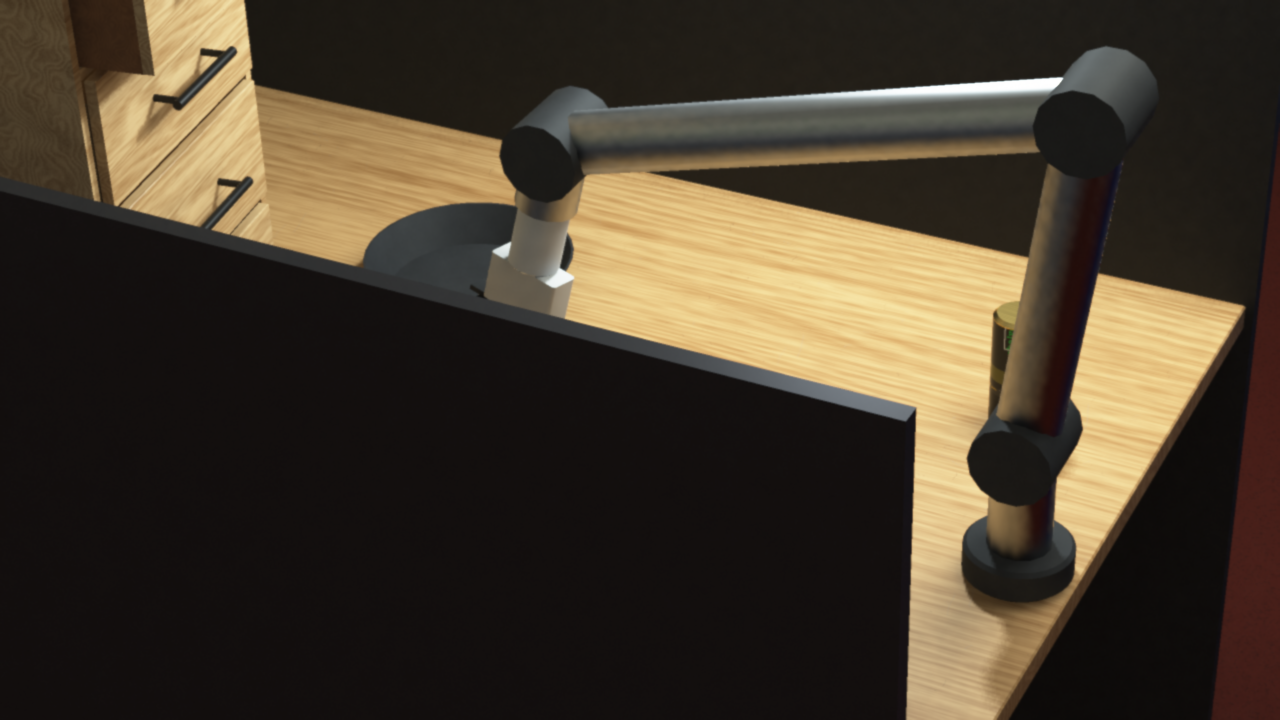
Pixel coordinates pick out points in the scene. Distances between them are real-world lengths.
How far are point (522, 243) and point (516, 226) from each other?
1.8cm

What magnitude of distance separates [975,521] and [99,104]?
0.93 m

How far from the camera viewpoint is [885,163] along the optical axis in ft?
10.07

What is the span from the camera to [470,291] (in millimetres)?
3008

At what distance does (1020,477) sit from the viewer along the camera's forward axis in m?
2.43

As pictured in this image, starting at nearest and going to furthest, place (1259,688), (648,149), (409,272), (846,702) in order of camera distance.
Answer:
(846,702), (648,149), (409,272), (1259,688)

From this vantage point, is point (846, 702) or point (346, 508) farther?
point (346, 508)

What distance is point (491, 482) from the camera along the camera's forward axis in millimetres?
2132

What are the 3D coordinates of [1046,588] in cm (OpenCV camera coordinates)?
(38.5, 21.6, 249.8)

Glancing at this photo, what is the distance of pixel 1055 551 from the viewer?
2.52 metres

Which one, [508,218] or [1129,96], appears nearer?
[1129,96]

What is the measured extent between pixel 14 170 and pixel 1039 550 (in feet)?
3.45

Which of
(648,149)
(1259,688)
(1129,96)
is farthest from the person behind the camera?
(1259,688)

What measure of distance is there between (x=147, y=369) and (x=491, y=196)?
0.99 metres

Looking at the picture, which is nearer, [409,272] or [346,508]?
[346,508]

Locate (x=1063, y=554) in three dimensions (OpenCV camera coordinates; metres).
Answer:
(0.403, 0.185, 2.510)

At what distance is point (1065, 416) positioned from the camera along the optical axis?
242.9cm

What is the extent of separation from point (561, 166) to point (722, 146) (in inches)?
7.01

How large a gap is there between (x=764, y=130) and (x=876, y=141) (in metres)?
0.11

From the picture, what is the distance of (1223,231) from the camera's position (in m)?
2.90

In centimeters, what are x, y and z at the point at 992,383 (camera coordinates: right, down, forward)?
(36.4, 2.4, 272.6)

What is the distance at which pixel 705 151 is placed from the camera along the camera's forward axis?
2447 millimetres

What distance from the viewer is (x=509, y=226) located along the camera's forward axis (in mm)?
3089
